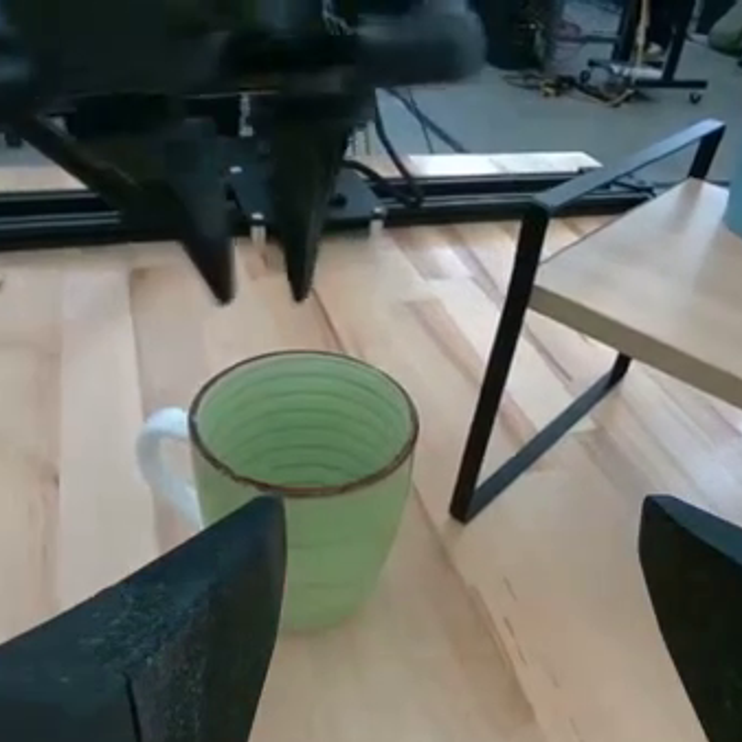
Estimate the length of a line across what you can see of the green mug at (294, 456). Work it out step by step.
True span ≈ 10.1 cm
Edges: (218, 375), (386, 554)
Apparent span = √((386 - 218)² + (554 - 375)²) = 245 px
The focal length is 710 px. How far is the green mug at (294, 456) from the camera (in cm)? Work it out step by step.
Depth = focal length · true span / apparent span = 710 · 10.1 / 245 = 29.3 cm
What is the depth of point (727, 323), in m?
0.287
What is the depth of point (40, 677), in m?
0.056
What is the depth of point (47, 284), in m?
0.530
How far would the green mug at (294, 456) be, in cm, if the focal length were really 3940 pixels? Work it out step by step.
Depth = focal length · true span / apparent span = 3940 · 10.1 / 245 = 162.4 cm
